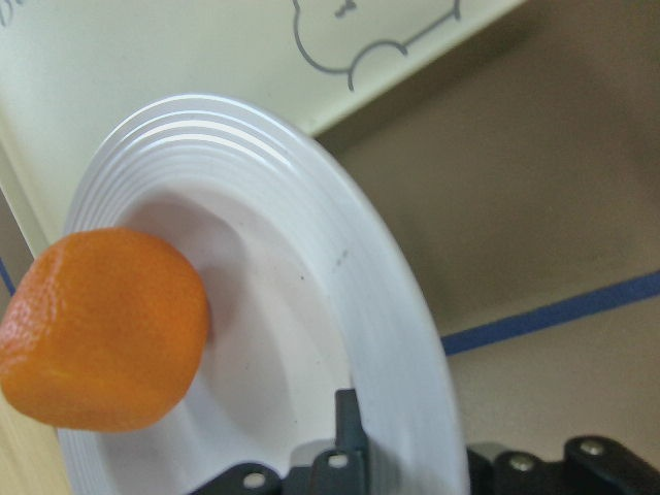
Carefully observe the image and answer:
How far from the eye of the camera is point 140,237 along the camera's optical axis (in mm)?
202

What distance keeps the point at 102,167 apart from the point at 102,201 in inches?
0.58

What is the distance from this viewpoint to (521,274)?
21.6cm

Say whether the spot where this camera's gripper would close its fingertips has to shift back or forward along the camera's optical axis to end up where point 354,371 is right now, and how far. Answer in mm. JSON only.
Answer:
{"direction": "back", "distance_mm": 20}

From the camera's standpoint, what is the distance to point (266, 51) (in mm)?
246

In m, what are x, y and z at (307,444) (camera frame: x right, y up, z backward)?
(-0.009, -0.075, -0.181)

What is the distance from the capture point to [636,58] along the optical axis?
0.182 metres

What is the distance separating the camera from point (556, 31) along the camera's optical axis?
7.53 inches

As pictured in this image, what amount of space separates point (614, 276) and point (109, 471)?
0.813 feet

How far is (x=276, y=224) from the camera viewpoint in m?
0.155

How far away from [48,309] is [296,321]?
0.090m

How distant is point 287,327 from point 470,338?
9.4 centimetres

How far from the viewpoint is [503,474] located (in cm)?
10.4

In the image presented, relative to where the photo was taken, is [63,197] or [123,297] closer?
[123,297]

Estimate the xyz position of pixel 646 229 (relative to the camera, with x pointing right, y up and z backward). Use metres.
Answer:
(0.126, 0.007, -0.192)

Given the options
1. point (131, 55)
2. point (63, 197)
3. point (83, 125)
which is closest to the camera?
point (131, 55)

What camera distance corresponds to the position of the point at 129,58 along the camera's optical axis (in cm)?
28.6

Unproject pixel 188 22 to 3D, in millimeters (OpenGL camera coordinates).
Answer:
(-79, 124, -263)

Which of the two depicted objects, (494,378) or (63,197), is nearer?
(494,378)

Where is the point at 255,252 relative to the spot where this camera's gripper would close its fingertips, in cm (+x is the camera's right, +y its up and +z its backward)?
(-4.2, 5.6, -2.7)

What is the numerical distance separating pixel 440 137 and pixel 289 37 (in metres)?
0.092

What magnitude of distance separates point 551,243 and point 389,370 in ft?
0.385

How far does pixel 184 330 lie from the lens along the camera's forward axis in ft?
0.654

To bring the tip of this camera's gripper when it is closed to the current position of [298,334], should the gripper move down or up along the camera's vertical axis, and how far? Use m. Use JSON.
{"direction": "up", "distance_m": 0.024}

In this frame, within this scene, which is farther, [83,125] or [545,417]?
[83,125]

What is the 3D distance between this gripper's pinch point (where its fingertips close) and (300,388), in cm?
3.7

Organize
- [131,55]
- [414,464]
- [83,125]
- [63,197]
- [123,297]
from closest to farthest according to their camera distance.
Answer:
[414,464]
[123,297]
[131,55]
[83,125]
[63,197]
